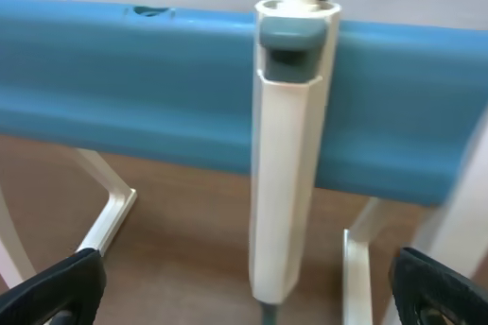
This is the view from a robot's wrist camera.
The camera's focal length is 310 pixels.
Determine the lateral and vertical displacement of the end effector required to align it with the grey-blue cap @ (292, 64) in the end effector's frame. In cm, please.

Right by 1.3 centimeters and up by 5.4 centimeters.

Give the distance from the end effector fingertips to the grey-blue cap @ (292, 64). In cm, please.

6.1 centimeters.

